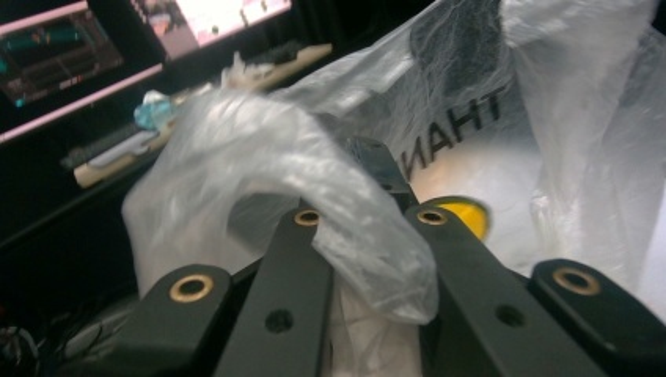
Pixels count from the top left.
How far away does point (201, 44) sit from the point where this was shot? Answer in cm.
Approx. 145.0 cm
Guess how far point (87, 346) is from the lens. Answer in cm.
Approx. 147.3 cm
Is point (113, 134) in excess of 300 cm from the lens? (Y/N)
N
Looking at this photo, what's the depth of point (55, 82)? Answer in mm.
Approx. 1155 mm
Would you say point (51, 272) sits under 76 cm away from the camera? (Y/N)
N
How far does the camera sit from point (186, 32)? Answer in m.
Approx. 1.396 m
